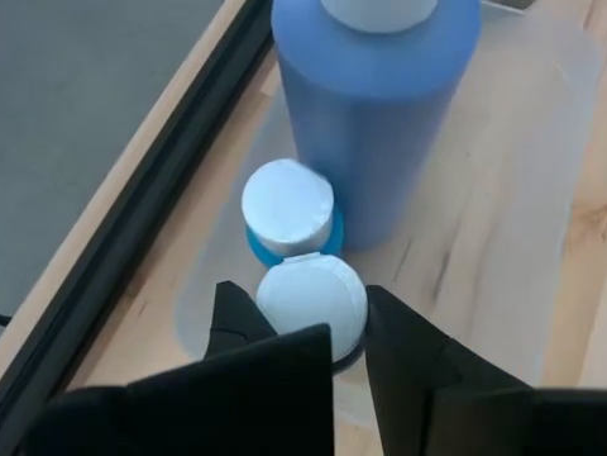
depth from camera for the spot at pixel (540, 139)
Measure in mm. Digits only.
225

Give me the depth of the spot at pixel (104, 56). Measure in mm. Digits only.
1313

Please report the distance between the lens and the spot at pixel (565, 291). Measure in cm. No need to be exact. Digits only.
20

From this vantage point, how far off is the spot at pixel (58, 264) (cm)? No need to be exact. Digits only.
22

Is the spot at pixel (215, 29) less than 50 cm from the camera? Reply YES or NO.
YES

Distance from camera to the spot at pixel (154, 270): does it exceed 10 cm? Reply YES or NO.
YES

